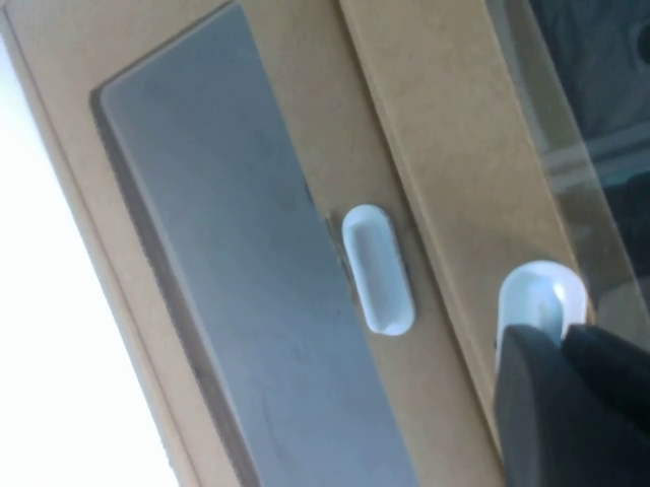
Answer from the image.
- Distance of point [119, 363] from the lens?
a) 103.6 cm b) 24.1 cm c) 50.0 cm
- b) 24.1 cm
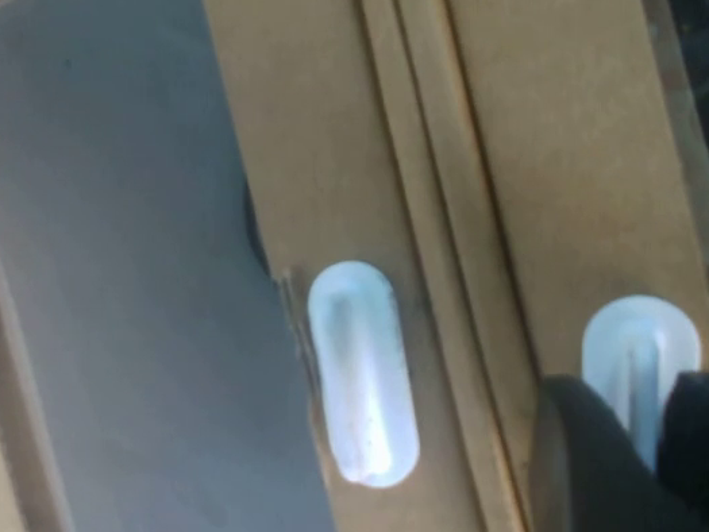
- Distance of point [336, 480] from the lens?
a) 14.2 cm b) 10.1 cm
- a) 14.2 cm
